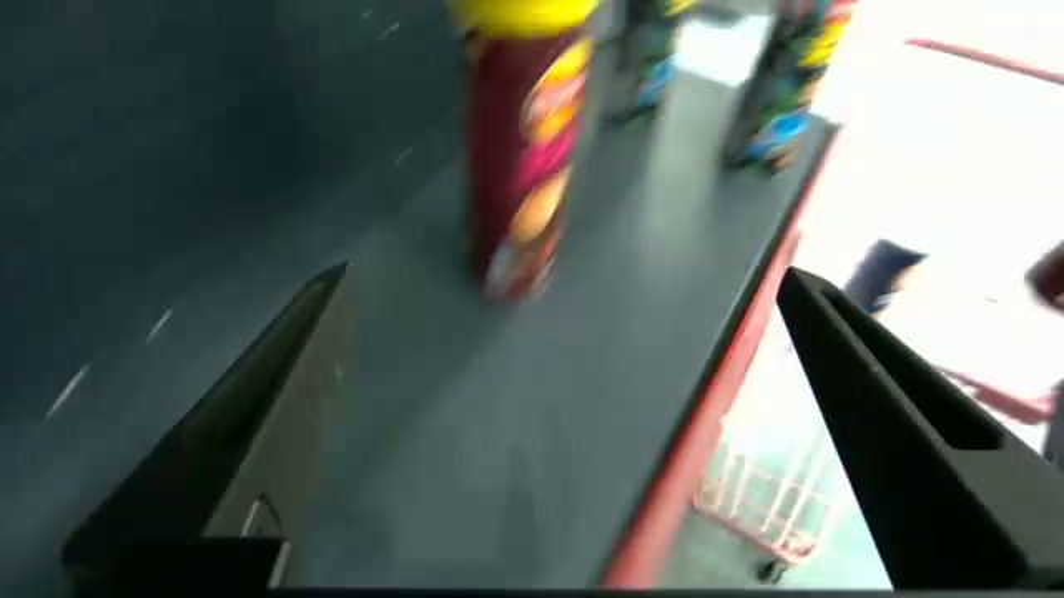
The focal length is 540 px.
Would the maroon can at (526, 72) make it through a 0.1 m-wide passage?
Yes.
